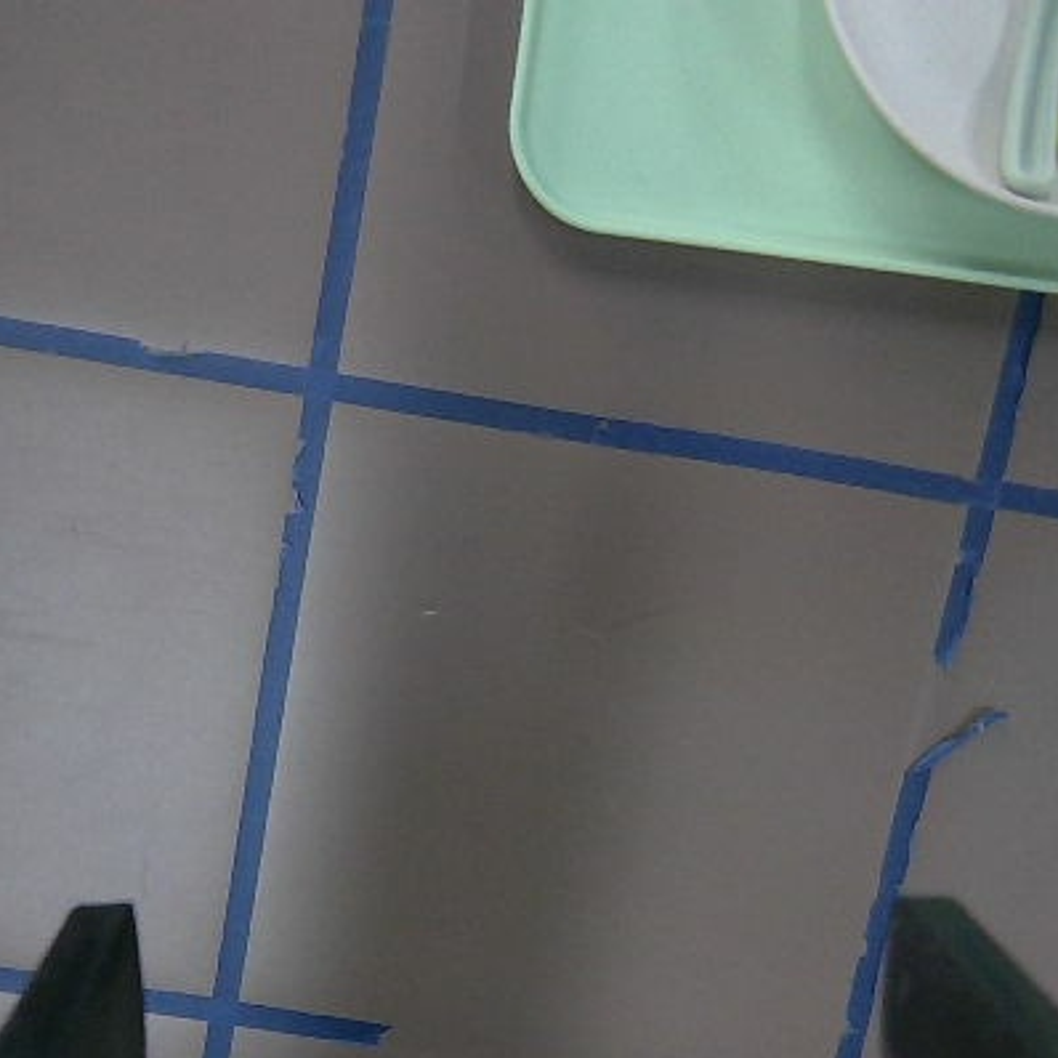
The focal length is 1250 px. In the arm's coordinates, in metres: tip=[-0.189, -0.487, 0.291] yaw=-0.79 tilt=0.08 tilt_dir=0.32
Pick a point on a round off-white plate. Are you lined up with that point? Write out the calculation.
Round off-white plate: at (934, 59)
Spot straight below the gripper: (444, 630)
Offset right in the image ≈ 0.166 m
Offset up in the image ≈ 0.190 m
Image right, in the arm's axes = (cos(yaw), sin(yaw)) = (cos(-0.79), sin(-0.79)) = (0.704, -0.710)
Image up, in the arm's axes = (-sin(yaw), cos(yaw)) = (0.710, 0.704)
Move = offset right × image right + offset up × image up = 0.166 × (0.704, -0.710) + 0.190 × (0.710, 0.704) = (0.252, 0.016) m
New position = tip + move = (-0.189, -0.487) + (0.252, 0.016) = (0.063, -0.471) m
Length of the move = √(0.252² + 0.016²) = 0.253 m
Lined up (within 0.02 m)? 0.253 ≥ 0.02, so no
